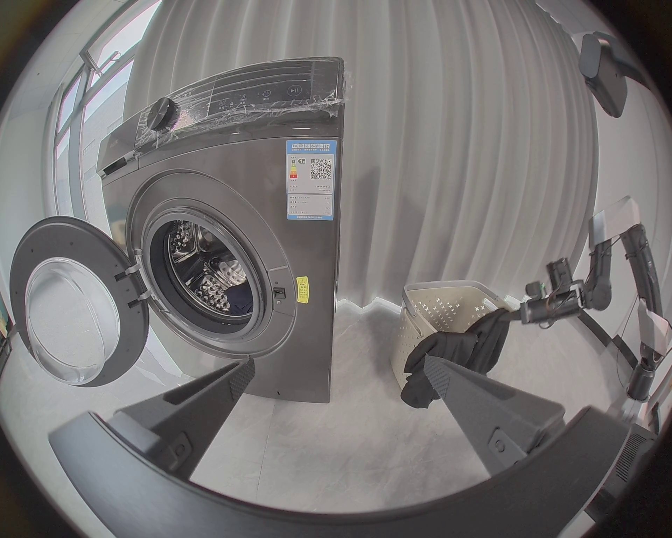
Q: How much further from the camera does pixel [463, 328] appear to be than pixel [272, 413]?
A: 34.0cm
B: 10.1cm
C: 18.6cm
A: C
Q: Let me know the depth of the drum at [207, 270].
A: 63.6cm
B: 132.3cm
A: A
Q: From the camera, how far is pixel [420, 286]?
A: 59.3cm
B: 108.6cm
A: A
